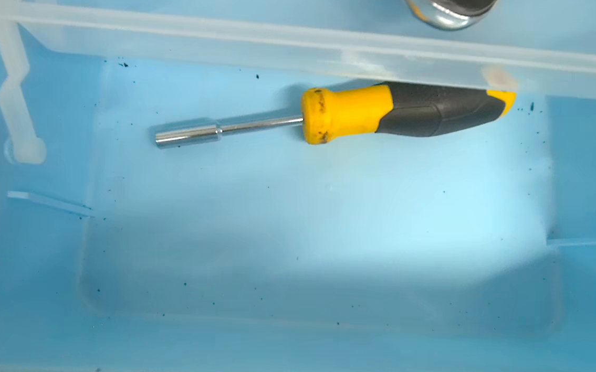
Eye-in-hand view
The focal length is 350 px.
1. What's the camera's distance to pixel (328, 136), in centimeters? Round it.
Around 18 cm
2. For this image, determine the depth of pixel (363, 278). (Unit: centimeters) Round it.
Around 18 cm
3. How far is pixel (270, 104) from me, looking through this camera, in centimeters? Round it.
Around 19 cm
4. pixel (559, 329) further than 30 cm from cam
No
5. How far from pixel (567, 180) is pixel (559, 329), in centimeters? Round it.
Around 7 cm
